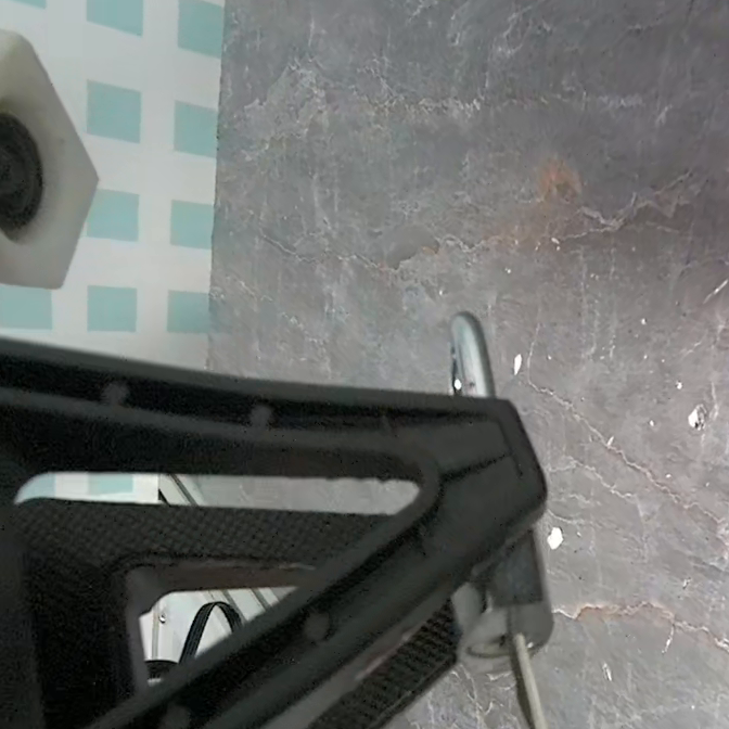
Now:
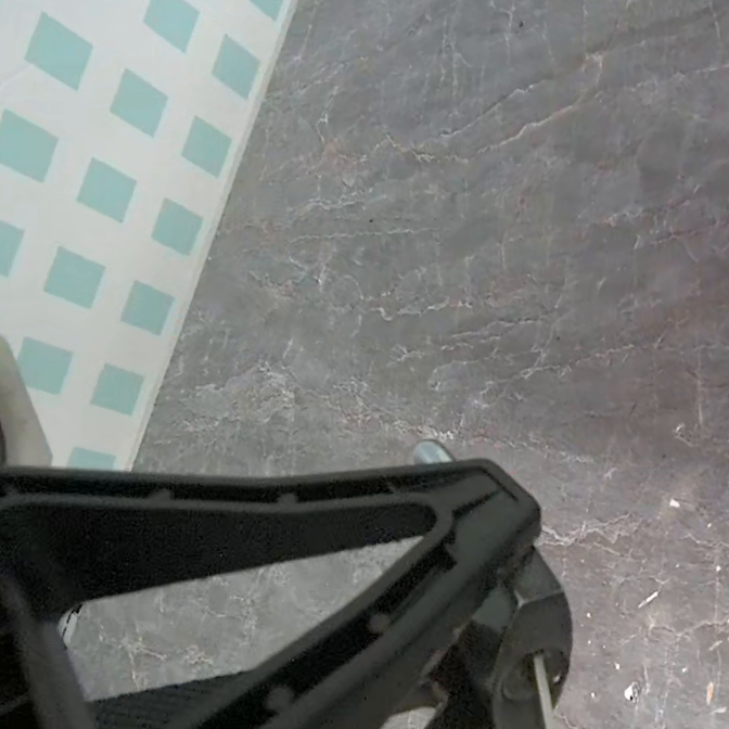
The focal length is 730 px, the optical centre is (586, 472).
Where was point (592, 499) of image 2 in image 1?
[642, 159]
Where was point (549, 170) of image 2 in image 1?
out of view
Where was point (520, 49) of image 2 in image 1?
out of view
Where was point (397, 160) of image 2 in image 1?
out of view
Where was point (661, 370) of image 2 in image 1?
out of view
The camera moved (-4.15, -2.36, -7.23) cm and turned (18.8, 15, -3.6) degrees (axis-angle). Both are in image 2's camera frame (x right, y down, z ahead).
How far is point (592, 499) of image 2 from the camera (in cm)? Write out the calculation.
Match in image 1: (642, 159)
Lens distortion: small, but non-square pixels can throw off triangulation
Depth by eye ~ 29.9 cm
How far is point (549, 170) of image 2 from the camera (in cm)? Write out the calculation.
Match in image 1: out of view, so can't triangulate
Depth by eye ~ 34.5 cm
